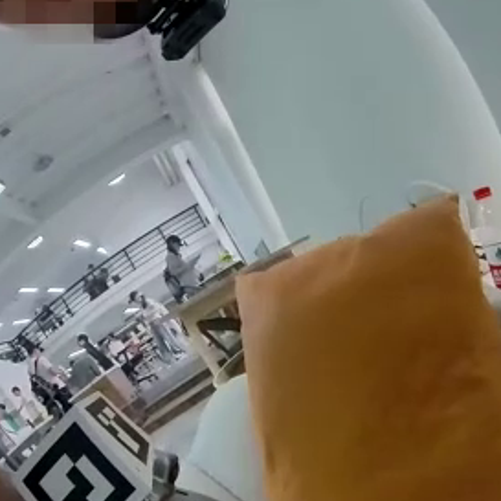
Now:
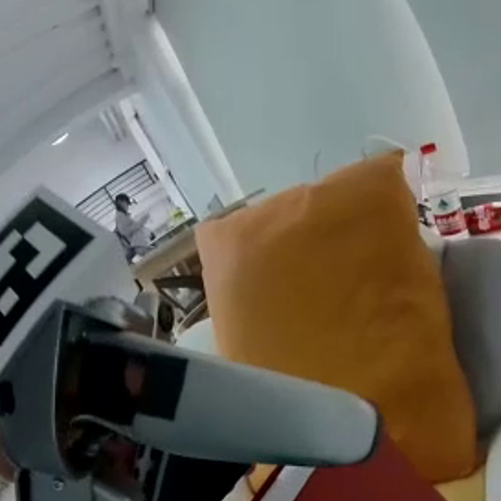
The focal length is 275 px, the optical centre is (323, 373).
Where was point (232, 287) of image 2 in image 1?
[272, 347]
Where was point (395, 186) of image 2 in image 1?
[453, 238]
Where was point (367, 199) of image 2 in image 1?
[424, 253]
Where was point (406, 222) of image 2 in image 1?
[467, 280]
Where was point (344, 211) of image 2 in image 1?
[397, 267]
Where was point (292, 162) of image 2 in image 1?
[337, 209]
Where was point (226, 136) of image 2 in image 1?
[273, 183]
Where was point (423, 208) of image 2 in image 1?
[478, 258]
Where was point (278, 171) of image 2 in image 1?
[323, 218]
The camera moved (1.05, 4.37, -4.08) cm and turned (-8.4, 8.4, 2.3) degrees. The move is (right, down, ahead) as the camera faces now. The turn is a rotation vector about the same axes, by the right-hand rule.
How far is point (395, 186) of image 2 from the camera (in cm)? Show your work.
Same point in image 1: (453, 238)
Lens distortion: too large to triangulate
Depth ≈ 35.1 cm
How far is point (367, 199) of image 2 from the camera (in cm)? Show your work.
Same point in image 1: (424, 253)
Lens distortion: too large to triangulate
Depth ≈ 34.8 cm
